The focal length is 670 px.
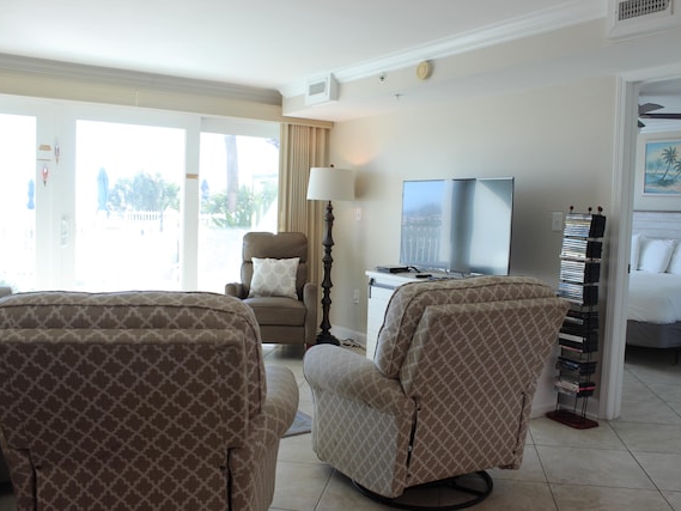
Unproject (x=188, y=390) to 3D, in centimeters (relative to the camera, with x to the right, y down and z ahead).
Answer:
(-43, 38, 189)

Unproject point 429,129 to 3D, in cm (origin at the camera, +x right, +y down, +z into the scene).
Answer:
(70, -99, 530)

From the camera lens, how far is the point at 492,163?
4.73 meters

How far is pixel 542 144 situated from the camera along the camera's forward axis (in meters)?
4.34

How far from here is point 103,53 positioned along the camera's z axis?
16.2 ft

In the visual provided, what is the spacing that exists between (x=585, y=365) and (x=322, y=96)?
2936 mm

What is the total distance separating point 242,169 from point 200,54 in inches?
65.8

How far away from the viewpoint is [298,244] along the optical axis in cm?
601

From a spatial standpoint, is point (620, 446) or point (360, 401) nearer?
point (360, 401)

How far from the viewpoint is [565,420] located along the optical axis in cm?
395

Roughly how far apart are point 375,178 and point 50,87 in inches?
107

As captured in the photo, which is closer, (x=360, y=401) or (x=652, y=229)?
(x=360, y=401)

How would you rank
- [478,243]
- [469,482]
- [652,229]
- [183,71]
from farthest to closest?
[652,229], [183,71], [478,243], [469,482]

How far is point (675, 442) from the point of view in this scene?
12.1ft

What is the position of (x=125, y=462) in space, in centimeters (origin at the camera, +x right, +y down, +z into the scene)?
(-64, 61, 200)

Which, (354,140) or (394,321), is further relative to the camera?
(354,140)

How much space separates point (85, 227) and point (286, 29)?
8.82 feet

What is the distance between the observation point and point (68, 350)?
5.93 feet

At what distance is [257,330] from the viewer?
6.55 ft

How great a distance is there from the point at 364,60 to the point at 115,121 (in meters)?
2.28

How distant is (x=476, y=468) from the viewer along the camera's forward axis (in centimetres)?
278

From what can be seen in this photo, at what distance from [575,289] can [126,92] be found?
386cm

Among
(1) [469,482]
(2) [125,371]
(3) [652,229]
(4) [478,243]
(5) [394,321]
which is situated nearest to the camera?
(2) [125,371]
